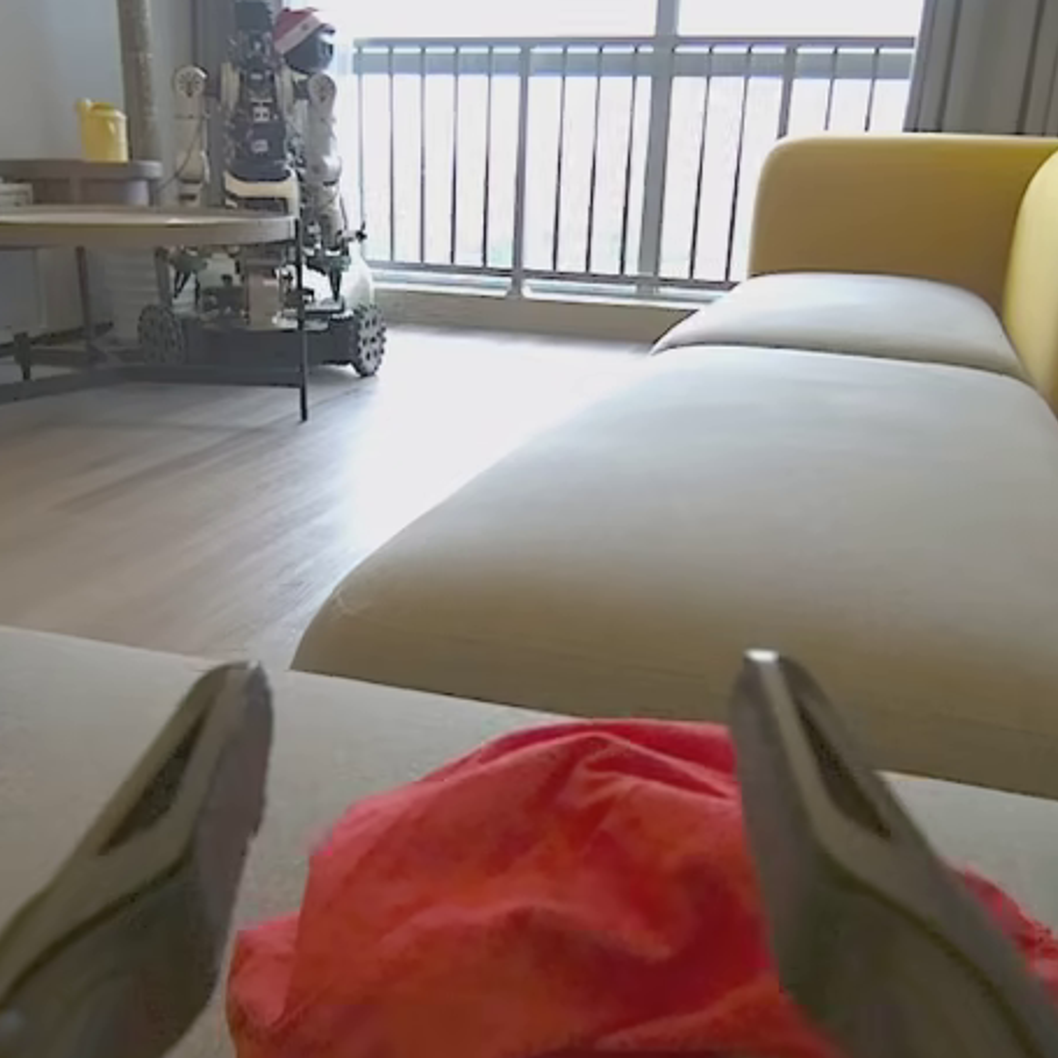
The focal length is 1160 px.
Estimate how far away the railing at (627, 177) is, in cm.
360.5
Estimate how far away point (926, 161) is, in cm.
247.4
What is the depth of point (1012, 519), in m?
0.868
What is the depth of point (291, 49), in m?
2.976
